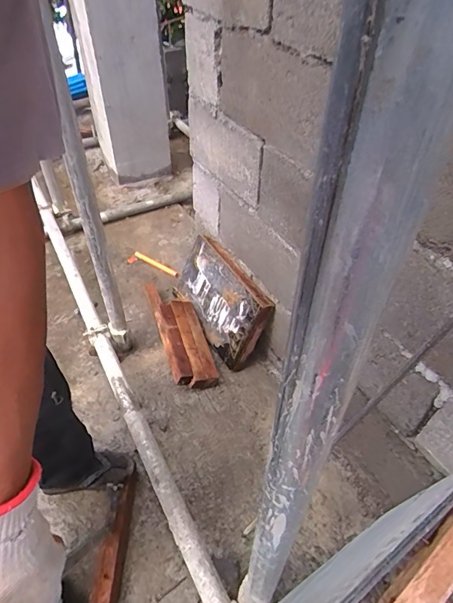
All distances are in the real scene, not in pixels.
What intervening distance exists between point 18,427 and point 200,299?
3.476ft

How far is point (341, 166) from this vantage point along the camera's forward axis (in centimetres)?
14.2

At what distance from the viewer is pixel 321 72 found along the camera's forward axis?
691mm

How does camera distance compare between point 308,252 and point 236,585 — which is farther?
point 236,585

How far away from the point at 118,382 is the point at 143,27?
1.464m

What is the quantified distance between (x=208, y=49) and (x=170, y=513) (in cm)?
109.7

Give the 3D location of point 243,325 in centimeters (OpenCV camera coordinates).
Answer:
(5.1, 7.0, 117.4)

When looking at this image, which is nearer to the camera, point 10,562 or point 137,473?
point 10,562

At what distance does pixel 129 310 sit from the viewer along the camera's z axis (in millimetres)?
1471

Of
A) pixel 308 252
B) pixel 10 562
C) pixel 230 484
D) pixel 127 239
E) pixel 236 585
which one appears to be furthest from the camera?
pixel 127 239

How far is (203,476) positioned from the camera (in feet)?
3.342

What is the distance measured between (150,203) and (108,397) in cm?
110.4

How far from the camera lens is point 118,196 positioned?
2040mm

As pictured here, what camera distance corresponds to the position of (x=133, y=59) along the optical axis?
169.6 centimetres

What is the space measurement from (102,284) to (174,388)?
15.04 inches

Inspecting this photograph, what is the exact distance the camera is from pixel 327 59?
2.184ft

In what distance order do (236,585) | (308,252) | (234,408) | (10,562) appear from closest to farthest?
(308,252) → (10,562) → (236,585) → (234,408)

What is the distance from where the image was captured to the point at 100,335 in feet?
3.985

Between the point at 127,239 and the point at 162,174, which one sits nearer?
the point at 127,239

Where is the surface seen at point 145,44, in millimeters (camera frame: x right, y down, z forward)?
(-338, -1081, 1658)

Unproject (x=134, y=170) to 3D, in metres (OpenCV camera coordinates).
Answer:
(-0.458, -0.657, 1.979)

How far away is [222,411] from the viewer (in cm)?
114.9

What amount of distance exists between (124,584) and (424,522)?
68.3 cm
